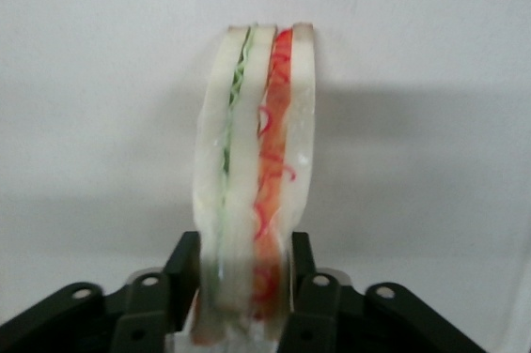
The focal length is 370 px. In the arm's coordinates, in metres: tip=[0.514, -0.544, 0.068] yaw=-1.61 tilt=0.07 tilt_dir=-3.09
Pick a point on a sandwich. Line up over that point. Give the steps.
Sandwich: pixel (254, 176)
Spot straight below the gripper: (247, 250)
Error right in the picture ~ 0.005 m
Error up in the picture ~ 0.038 m
Picture right, in the arm's axes = (cos(yaw), sin(yaw)) = (cos(-1.61), sin(-1.61)) = (-0.039, -0.999)
Picture up, in the arm's axes = (-sin(yaw), cos(yaw)) = (0.999, -0.039)
Move = error right * picture right + error up * picture up = 0.005 * (-0.039, -0.999) + 0.038 * (0.999, -0.039) = (0.038, -0.006) m
Target = tip + move = (0.514, -0.544) + (0.038, -0.006) = (0.552, -0.550) m
Length of the move = sqrt(0.038**2 + (-0.006)**2) = 0.038 m
Already lined up (within 0.02 m)? 0.038 >= 0.02, so no
